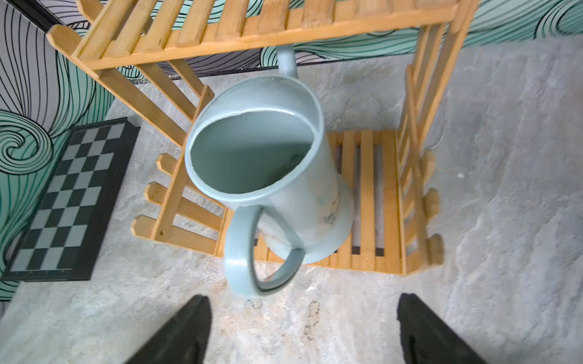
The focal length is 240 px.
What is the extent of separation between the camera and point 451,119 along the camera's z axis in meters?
0.380

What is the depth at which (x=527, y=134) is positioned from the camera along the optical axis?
34.2cm

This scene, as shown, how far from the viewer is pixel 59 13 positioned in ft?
1.764

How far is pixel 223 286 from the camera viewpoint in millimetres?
374

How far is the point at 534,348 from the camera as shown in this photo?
26.3 cm

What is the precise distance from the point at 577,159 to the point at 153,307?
25.91 inches

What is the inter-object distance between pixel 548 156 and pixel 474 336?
0.259 m

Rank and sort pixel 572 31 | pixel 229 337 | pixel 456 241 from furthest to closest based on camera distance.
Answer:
pixel 572 31 → pixel 229 337 → pixel 456 241

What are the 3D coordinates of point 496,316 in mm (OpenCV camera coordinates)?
(245, 150, 280)

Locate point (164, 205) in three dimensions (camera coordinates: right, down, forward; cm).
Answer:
(-15.1, 2.5, 28.9)

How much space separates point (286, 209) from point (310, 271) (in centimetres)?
18.8

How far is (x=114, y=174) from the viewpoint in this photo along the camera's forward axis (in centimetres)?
49.4

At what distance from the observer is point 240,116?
19.5 cm

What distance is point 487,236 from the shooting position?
0.310m

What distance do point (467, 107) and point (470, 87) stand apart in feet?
0.132

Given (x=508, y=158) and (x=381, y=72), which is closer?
(x=508, y=158)

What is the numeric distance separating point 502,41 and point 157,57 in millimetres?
573

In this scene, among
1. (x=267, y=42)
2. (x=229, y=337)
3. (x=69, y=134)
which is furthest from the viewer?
(x=69, y=134)

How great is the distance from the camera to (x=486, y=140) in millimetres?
354

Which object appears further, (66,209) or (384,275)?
(66,209)

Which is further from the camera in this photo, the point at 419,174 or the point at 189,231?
the point at 189,231

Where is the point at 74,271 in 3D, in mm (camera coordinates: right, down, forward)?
(-364, 140, 416)
